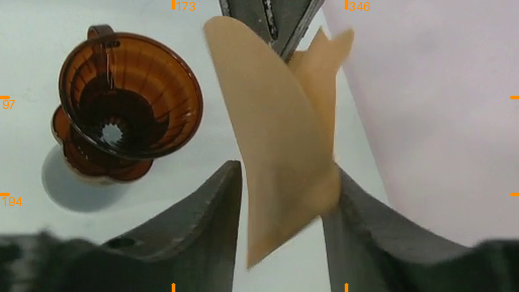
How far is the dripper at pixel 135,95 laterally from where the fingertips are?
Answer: 13cm left
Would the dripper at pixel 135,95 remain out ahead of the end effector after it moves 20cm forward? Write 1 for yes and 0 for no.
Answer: 0
